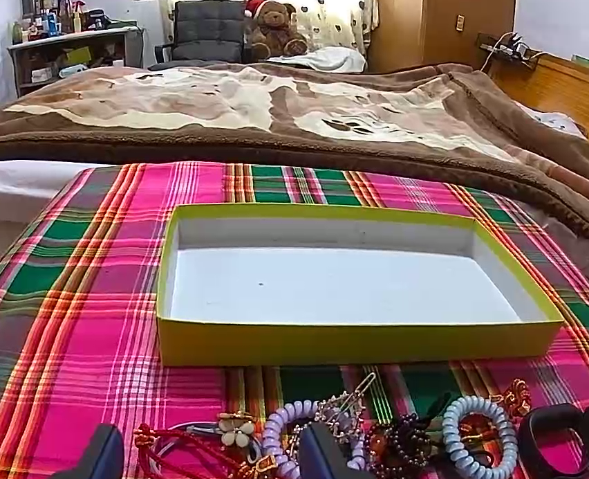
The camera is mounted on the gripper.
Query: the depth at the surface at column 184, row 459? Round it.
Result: About 17 cm.
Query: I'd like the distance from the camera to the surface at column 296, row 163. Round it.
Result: About 65 cm.
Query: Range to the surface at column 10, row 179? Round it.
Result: About 55 cm.
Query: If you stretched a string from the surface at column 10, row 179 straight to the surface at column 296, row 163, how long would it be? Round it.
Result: About 45 cm.
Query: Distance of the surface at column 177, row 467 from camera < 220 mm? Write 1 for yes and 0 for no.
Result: 1
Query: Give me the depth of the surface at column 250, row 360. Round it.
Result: About 23 cm.
